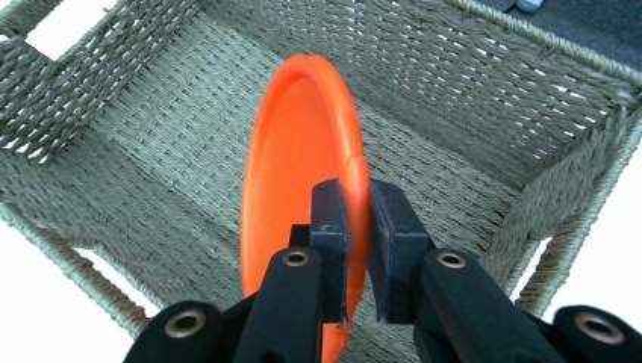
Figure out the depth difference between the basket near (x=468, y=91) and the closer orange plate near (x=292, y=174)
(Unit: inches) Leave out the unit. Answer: 2.2
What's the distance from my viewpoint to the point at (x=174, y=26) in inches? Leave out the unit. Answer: 13.5
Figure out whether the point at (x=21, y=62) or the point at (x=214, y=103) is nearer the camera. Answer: point at (x=21, y=62)
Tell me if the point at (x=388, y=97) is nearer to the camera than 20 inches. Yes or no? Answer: yes
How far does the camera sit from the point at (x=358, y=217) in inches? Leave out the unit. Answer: 3.5
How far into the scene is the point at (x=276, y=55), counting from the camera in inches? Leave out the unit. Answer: 13.2
